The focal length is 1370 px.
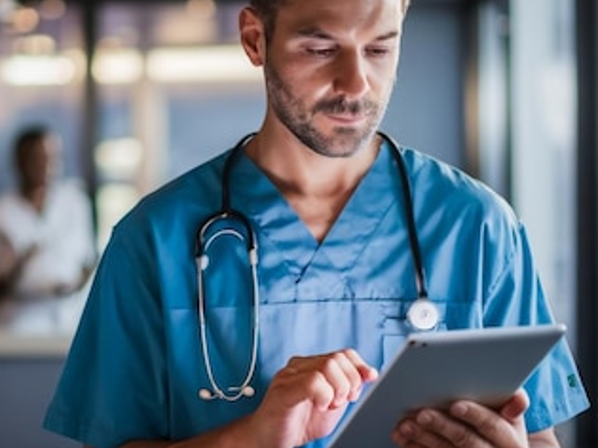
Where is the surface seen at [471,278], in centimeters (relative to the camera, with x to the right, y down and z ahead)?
(17, 5, 139)

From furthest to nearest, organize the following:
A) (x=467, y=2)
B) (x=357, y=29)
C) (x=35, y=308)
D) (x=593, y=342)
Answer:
(x=467, y=2) → (x=35, y=308) → (x=593, y=342) → (x=357, y=29)

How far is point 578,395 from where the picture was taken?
147 centimetres

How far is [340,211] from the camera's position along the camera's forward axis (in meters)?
1.43

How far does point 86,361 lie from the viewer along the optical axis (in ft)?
4.66

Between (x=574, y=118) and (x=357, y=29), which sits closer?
(x=357, y=29)

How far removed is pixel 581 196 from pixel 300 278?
2070 millimetres

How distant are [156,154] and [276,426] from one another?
5689 mm

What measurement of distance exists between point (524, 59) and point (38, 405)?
1909 millimetres

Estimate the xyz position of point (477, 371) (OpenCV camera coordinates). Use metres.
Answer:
(0.15, 0.13, 1.18)

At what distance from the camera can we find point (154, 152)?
6803mm

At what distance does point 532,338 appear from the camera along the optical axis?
116 centimetres

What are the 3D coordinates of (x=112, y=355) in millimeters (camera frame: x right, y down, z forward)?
(-188, 134, 1376)

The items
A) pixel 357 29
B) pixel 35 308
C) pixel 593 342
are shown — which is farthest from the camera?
pixel 35 308

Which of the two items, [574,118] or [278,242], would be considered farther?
[574,118]

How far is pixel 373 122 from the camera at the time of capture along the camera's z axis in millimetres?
1292

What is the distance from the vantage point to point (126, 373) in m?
1.37

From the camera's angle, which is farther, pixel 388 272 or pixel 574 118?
pixel 574 118

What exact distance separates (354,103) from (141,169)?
5587 millimetres

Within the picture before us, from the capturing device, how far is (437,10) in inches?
242

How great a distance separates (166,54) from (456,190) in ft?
18.0

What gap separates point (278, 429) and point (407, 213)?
1.04 ft

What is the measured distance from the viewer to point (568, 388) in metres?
1.47
